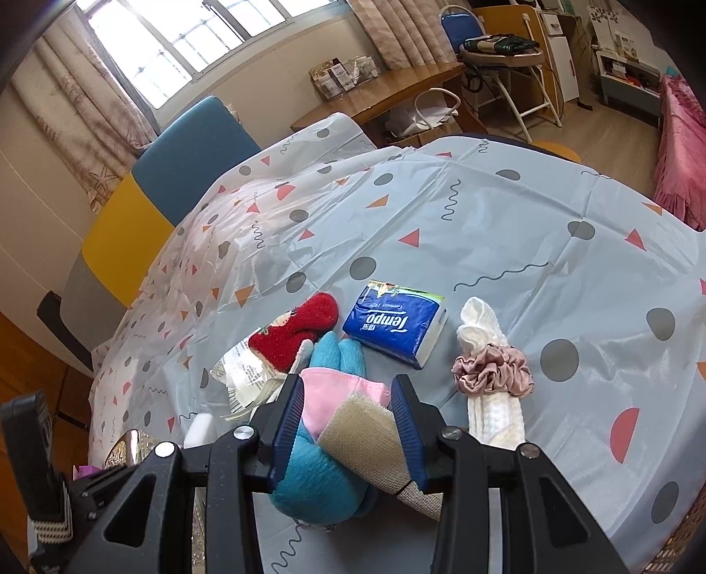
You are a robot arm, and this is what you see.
Q1. Tell me the distance from the viewpoint to the spot at column 432, row 469.
A: 3 in B: 1 in
A1. A

Q2. How far does the spot at column 331, row 520 lie from the point of view of this shot?
A: 5 in B: 24 in C: 11 in
A2. A

Q3. What is the true 3D distance from the spot at column 174, row 244 to the spot at column 421, row 383?
A: 59 in B: 30 in C: 116 in
A3. B

Q4. For the log: distance between the spot at column 384, row 210 and the spot at column 432, row 469?
A: 51 in B: 12 in C: 25 in D: 6 in
A4. B

